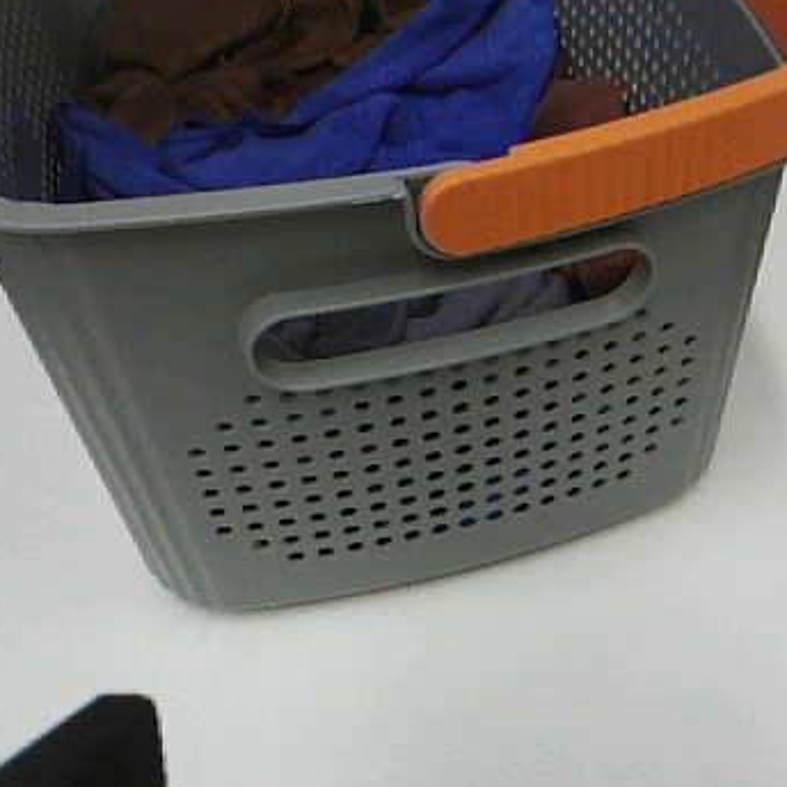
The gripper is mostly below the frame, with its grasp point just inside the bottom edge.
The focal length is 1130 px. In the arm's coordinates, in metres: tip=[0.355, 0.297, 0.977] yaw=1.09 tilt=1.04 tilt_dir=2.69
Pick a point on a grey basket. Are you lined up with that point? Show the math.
Grey basket: at (442, 410)
Where the gripper would land if lowered vertically: below the image
Error right in the image ~ -0.030 m
Error up in the image ~ 0.186 m
Image right, in the arm's axes = (cos(yaw), sin(yaw)) = (cos(1.09), sin(1.09)) = (0.462, 0.887)
Image up, in the arm's axes = (-sin(yaw), cos(yaw)) = (-0.887, 0.462)
Move = error right * image right + error up * image up = -0.030 * (0.462, 0.887) + 0.186 * (-0.887, 0.462) = (-0.179, 0.059) m
New position = tip + move = (0.355, 0.297) + (-0.179, 0.059) = (0.176, 0.356) m
Length of the move = sqrt((-0.179)**2 + 0.059**2) = 0.188 m
Lined up (within 0.02 m)? 0.188 >= 0.02, so no
